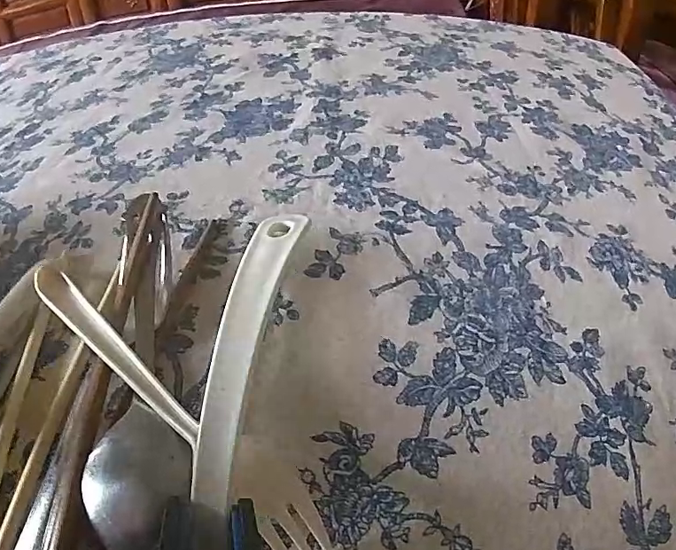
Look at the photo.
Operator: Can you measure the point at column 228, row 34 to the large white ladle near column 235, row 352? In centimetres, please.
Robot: approx 46.8cm
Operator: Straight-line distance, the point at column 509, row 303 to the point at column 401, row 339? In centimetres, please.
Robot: Just about 5.1cm.
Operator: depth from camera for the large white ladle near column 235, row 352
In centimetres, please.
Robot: Somewhere near 12.8cm.
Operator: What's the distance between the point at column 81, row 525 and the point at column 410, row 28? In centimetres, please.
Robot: 51.0cm or so.
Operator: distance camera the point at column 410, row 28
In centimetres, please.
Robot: It's about 50.3cm away.
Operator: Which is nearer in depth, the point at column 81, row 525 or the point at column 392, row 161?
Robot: Pretty sure it's the point at column 81, row 525.
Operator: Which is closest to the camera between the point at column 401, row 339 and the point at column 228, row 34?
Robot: I'd say the point at column 401, row 339.
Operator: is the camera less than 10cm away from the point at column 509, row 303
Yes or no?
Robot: No
